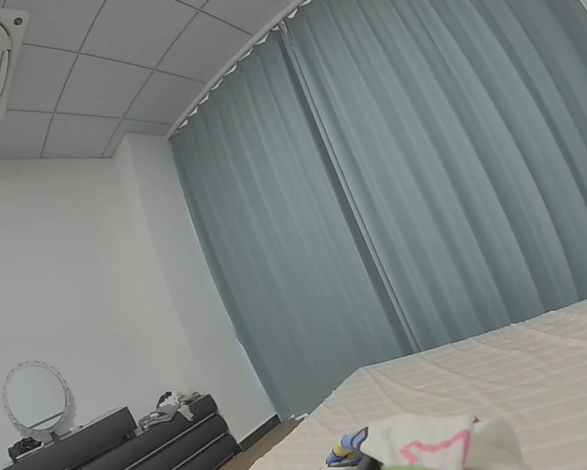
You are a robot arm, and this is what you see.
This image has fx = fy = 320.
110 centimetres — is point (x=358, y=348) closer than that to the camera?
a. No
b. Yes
a

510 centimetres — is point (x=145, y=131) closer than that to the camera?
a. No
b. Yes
b

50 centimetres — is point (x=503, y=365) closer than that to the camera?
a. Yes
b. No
b

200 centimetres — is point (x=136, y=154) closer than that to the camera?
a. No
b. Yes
a

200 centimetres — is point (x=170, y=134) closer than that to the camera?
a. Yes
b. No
b

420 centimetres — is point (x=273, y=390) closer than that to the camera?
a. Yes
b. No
a

